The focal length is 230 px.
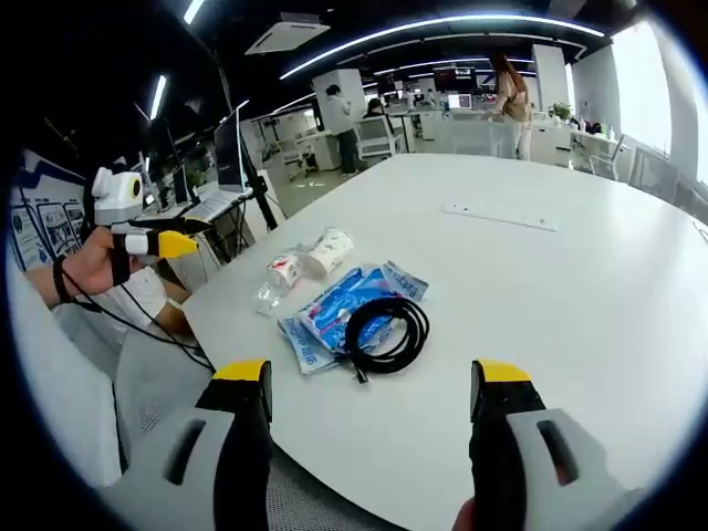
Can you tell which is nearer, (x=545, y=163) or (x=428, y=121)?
(x=545, y=163)

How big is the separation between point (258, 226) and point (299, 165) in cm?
318.9

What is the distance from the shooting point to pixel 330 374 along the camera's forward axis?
0.903ft

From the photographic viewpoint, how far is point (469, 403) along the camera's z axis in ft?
0.668

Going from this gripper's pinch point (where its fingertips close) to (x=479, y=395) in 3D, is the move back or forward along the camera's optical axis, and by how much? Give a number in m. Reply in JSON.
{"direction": "back", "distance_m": 0.053}

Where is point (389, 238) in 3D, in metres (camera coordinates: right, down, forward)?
(0.056, -0.045, 0.505)

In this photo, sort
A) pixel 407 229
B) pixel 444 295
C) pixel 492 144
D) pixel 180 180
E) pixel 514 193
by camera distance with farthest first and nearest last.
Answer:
pixel 180 180, pixel 492 144, pixel 514 193, pixel 407 229, pixel 444 295

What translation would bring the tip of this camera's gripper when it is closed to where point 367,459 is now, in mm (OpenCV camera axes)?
(-8, 155, 49)

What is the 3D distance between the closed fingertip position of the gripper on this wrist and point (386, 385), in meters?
0.155

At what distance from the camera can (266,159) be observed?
4.797m

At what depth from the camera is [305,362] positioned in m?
0.281

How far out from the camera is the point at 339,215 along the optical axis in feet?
2.167

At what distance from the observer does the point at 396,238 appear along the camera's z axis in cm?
49.9

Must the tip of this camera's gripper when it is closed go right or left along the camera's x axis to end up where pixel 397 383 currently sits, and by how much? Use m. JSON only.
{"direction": "right", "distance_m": 0.028}

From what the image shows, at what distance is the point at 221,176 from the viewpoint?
0.712 meters

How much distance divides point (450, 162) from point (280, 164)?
4739mm

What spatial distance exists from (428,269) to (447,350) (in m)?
0.164

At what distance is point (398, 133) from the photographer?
317.6cm

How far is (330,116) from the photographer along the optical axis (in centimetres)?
325.4

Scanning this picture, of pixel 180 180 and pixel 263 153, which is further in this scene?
pixel 263 153

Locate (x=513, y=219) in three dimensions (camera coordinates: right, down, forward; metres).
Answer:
(0.349, -0.092, 0.461)

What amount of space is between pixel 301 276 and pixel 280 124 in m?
5.712

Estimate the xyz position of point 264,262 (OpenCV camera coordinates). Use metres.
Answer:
(-0.245, 0.009, 0.539)

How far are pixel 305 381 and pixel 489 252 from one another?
1.237ft

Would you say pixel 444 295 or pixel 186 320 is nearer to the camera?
pixel 444 295

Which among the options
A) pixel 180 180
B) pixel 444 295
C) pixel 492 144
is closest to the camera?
pixel 444 295

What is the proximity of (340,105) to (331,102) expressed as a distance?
0.631ft
